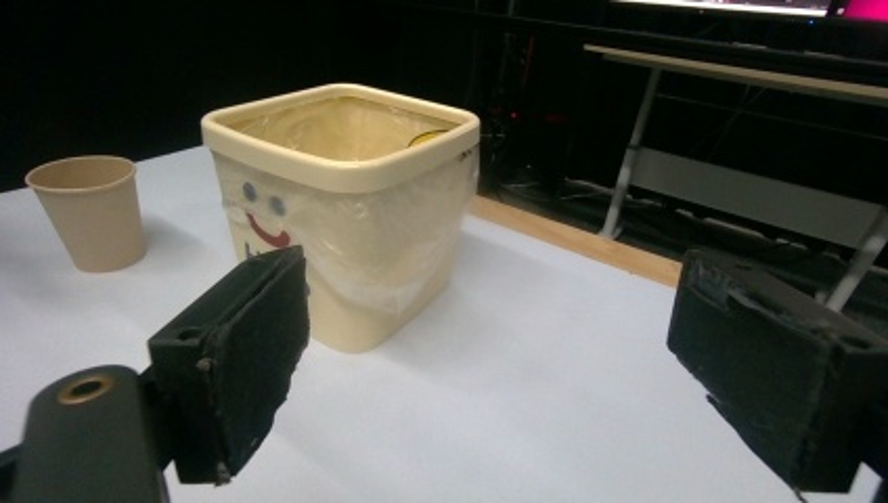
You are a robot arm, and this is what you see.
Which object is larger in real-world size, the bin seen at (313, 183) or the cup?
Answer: The bin.
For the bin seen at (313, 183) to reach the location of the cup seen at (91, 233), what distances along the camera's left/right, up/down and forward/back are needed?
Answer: Left: 212 millimetres, down: 25 millimetres, forward: 106 millimetres.
